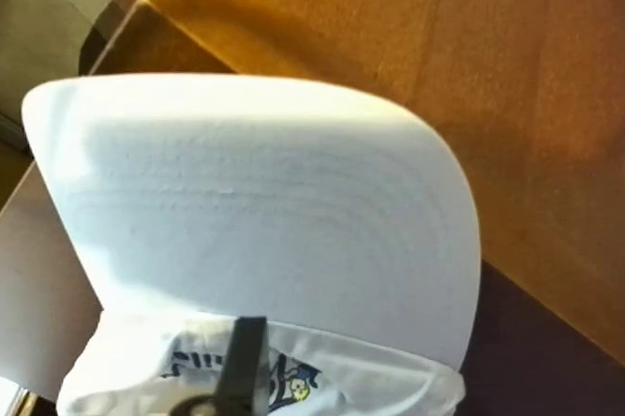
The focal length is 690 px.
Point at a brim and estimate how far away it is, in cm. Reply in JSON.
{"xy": [262, 198], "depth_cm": 18.5}
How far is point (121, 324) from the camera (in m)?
0.223
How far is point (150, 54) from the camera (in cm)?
18.2
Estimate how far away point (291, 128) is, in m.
0.175
